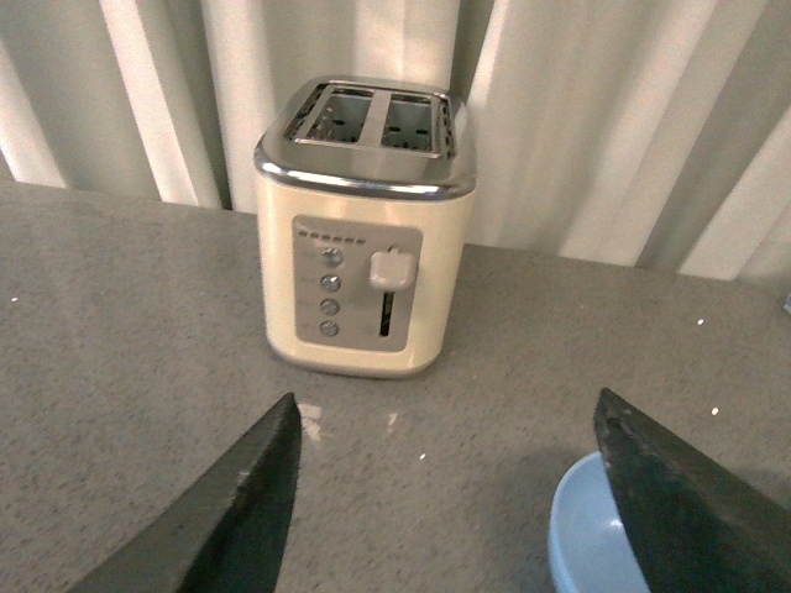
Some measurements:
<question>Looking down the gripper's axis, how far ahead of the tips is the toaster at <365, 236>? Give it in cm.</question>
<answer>around 24.0 cm</answer>
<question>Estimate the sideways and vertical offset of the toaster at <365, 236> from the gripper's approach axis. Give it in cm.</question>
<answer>left: 2.9 cm, then down: 6.0 cm</answer>
